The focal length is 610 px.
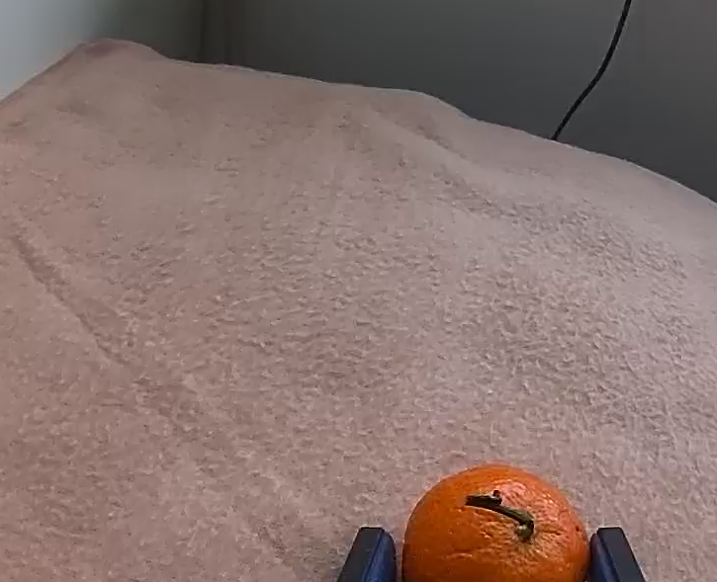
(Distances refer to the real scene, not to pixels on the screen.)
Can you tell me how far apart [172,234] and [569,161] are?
163 millimetres

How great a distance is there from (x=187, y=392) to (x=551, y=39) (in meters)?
0.322

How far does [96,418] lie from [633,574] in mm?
119

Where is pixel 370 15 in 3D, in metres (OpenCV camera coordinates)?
(0.000, -0.183, 0.375)

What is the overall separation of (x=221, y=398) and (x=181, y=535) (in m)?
0.035

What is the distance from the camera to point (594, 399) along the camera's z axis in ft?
0.505

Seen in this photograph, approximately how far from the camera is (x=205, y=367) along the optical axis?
146 millimetres

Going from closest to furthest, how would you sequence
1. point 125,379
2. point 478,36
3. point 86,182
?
1. point 125,379
2. point 86,182
3. point 478,36

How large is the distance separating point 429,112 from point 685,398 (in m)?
0.160

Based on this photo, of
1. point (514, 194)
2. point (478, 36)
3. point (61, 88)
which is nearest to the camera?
point (514, 194)

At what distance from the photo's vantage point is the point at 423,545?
100mm

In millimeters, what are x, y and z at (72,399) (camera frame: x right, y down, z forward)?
(-70, 23, 134)

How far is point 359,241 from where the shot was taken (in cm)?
18.6

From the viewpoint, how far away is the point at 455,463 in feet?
0.442

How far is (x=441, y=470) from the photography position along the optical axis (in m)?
0.133

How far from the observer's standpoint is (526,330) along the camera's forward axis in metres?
0.169

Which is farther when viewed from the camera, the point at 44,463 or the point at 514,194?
the point at 514,194

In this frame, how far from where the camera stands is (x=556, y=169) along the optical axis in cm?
23.6

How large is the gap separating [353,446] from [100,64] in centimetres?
22.4

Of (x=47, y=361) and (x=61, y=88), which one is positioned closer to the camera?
(x=47, y=361)

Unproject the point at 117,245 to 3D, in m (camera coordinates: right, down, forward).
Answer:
(-0.073, -0.015, 0.173)

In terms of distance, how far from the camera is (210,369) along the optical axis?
0.478 feet

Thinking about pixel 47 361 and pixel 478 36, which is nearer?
pixel 47 361
